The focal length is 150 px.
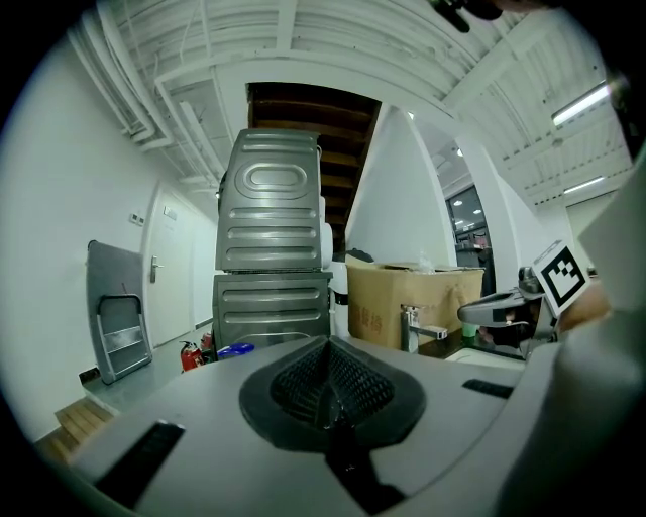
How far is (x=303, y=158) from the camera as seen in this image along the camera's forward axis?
724 millimetres

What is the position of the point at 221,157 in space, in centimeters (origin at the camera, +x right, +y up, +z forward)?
(-135.5, 135.3, 154.7)

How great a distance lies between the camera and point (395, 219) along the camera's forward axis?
1324 millimetres

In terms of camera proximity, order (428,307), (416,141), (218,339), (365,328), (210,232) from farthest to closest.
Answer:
(210,232) > (416,141) > (365,328) > (218,339) > (428,307)

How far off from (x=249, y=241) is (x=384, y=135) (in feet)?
5.697

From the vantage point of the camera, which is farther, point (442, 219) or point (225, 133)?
point (225, 133)

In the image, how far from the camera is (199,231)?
225.6 centimetres

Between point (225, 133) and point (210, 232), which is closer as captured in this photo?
point (225, 133)

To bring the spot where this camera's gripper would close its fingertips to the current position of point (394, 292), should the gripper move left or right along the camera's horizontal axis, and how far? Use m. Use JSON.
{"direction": "right", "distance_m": 0.243}

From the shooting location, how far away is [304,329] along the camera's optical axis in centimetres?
61.9

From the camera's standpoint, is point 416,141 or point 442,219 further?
point 416,141

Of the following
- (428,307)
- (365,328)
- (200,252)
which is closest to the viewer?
(428,307)

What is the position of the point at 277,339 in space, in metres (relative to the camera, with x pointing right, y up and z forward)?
(-0.202, -0.336, 0.584)

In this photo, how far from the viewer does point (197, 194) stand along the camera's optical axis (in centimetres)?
207.8

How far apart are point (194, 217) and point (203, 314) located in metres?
1.750

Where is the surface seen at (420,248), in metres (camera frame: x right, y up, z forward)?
(0.723, 0.085, 1.047)

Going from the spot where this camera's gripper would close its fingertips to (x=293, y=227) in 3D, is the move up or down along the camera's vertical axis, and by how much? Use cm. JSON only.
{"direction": "up", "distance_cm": 19.8}

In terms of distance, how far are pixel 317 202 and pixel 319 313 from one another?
0.520m

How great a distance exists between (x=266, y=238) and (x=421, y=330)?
0.647 m

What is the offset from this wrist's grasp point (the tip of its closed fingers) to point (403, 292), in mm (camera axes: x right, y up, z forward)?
(266, -60, 385)

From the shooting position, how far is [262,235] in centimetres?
62.8

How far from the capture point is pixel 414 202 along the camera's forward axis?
3.522 feet

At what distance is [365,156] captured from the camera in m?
1.481

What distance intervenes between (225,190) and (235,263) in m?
0.353

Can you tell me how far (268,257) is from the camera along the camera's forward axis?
0.624 m

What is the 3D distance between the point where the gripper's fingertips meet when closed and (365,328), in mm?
669

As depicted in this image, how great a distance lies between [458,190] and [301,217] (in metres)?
5.962
